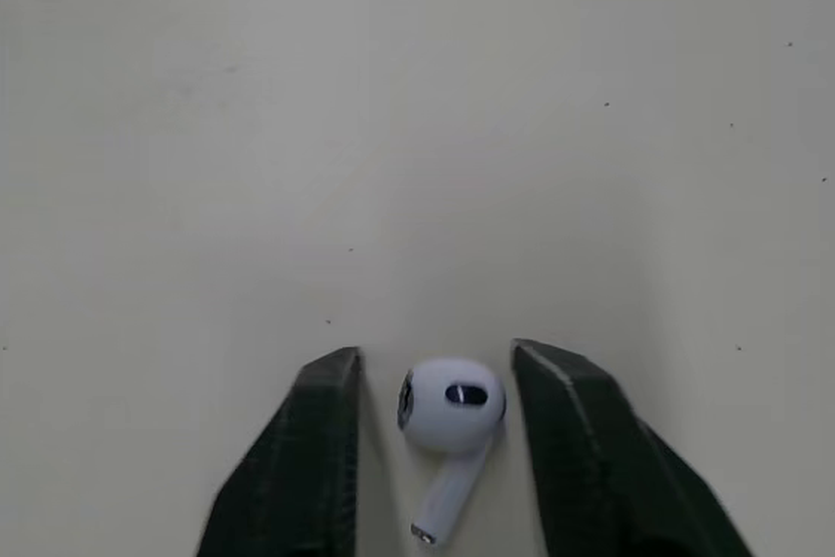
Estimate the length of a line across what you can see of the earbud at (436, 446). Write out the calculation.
Real size ≈ 1.5 cm
Endpoints: (403, 432), (483, 466)
Apparent size = sqrt((483 - 403)^2 + (466 - 432)^2) = 87 px
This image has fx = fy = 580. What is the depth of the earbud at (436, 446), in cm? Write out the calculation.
Depth = focal length * real size / apparent size = 580 * 1.5 / 87 = 10.0 cm
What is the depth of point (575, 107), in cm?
10.8
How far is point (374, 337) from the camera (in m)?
0.104
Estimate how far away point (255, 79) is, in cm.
10.7
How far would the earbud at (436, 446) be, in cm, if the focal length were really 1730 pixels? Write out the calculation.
Depth = focal length * real size / apparent size = 1730 * 1.5 / 87 = 29.8 cm
